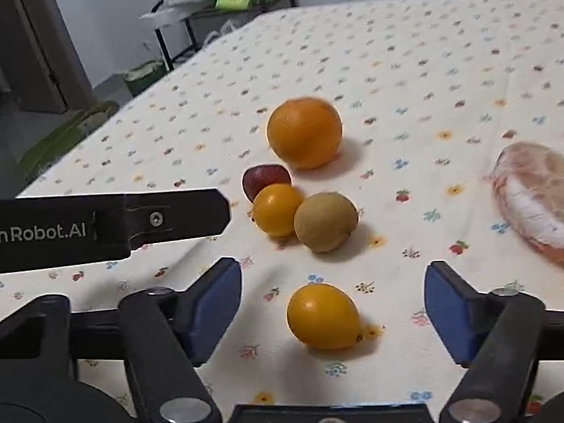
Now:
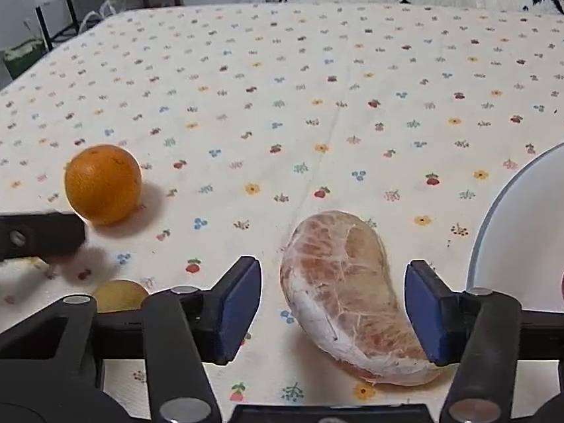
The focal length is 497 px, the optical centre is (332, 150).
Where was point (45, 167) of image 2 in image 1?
[228, 132]
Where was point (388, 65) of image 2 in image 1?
[542, 40]
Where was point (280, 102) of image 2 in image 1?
[452, 70]
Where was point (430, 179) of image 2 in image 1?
out of view
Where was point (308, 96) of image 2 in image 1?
[477, 66]
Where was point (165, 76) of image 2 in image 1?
[334, 57]
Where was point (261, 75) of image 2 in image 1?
[428, 52]
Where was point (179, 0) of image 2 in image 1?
hidden
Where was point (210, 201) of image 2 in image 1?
[406, 146]
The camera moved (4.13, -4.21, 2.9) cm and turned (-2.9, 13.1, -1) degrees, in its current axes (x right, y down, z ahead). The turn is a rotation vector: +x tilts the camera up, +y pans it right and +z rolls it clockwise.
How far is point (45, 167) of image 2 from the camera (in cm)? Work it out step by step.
Match in image 1: (228, 132)
Lens distortion: too large to triangulate
Estimated depth ≈ 28.8 cm
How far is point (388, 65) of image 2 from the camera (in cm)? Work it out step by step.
Match in image 1: (542, 40)
Lens distortion: too large to triangulate
Estimated depth ≈ 35.1 cm
